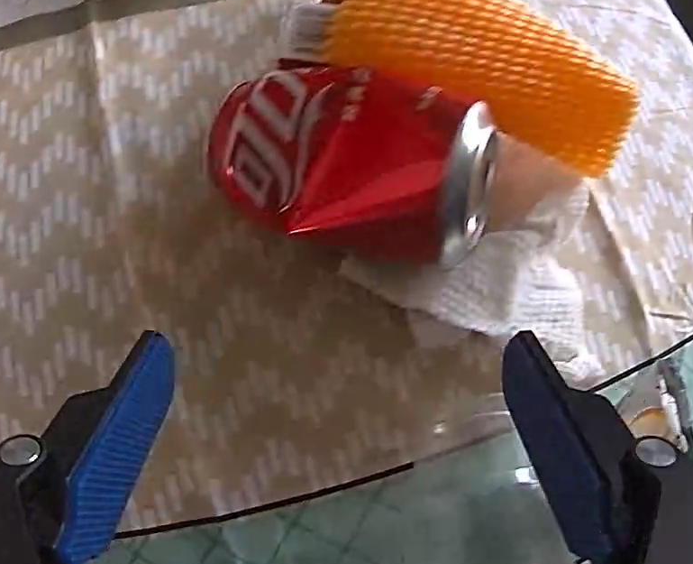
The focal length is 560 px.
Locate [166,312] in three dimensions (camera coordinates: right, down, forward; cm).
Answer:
(-8.0, 1.5, 24.0)

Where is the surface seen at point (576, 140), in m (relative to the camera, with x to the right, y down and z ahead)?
(0.099, -0.058, 0.218)

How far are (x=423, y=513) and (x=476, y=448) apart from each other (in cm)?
3.9

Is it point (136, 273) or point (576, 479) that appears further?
point (136, 273)

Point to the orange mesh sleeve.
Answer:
(478,62)

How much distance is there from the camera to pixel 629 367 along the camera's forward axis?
26.6cm

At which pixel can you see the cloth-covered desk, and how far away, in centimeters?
(0, 189), 24.2 centimeters

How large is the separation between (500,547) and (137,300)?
20.3 cm

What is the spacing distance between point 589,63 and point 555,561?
23.4 cm

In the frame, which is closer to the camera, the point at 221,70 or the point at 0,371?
the point at 0,371

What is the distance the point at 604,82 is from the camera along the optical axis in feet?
0.692

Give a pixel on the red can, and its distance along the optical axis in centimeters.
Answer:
(342, 161), 20.8 centimeters

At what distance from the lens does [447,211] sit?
183 millimetres

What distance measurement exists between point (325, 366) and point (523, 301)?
90 mm

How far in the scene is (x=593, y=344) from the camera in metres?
0.267

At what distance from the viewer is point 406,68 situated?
210 mm

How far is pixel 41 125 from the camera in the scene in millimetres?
254

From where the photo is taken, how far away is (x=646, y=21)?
0.341m

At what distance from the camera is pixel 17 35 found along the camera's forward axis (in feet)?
0.869

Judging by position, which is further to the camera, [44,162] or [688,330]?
[688,330]
